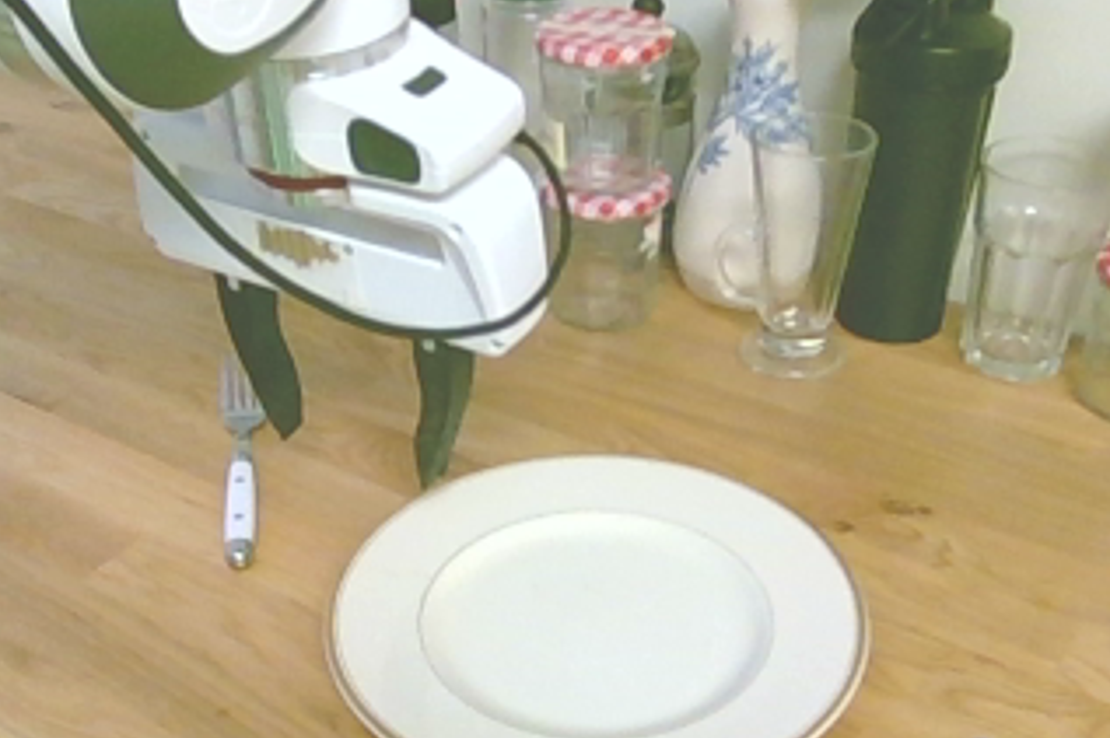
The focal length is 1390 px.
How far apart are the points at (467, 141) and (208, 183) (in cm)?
14.6
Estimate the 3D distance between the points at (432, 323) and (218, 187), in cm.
11.4
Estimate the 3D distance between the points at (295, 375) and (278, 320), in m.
0.035
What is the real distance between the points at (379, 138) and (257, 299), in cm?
14.9
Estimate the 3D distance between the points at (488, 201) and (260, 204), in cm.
11.7
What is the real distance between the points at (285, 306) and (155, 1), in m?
0.252
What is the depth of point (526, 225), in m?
0.555
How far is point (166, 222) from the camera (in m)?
0.629
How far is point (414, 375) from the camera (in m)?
0.620
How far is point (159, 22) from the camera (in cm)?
41.4
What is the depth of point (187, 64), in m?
0.429
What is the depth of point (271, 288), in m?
0.644
